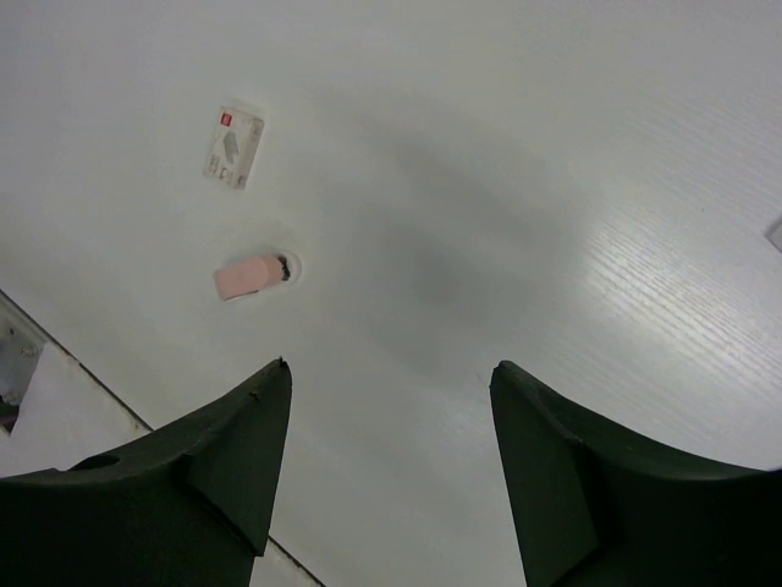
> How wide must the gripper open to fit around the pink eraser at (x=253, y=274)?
Around 0.025m.
